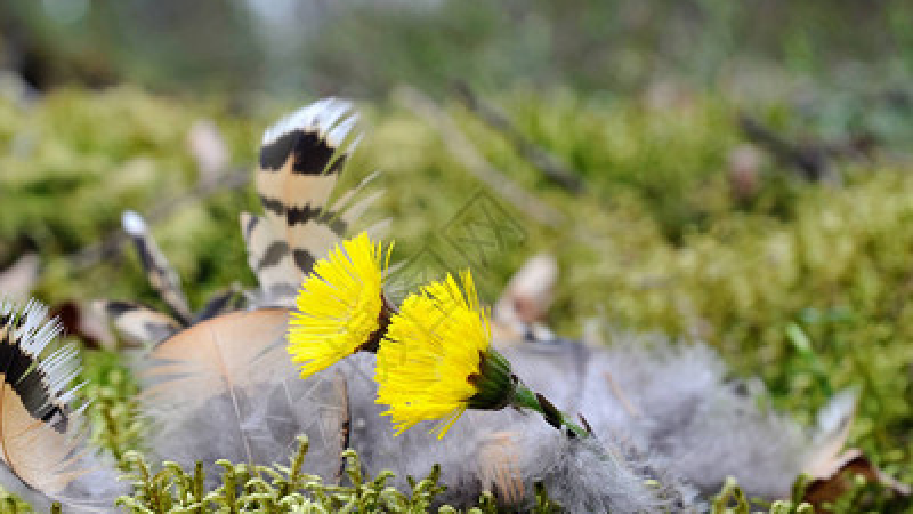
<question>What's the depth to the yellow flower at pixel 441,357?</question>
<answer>14.6 centimetres</answer>
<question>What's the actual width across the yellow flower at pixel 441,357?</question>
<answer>2.4 centimetres</answer>
